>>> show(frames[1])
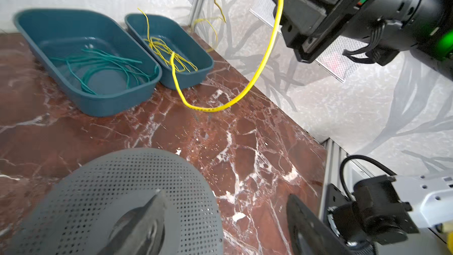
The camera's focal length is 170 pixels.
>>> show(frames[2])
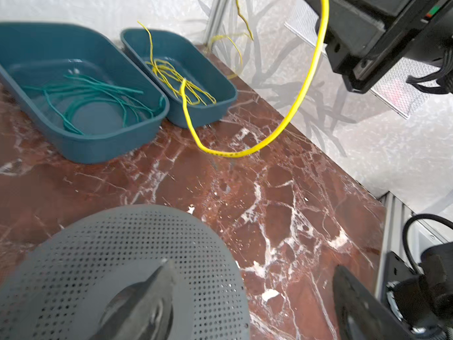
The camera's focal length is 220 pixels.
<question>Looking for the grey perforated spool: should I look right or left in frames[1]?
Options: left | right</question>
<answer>left</answer>
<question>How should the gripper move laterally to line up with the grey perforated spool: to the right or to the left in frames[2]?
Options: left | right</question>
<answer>left</answer>
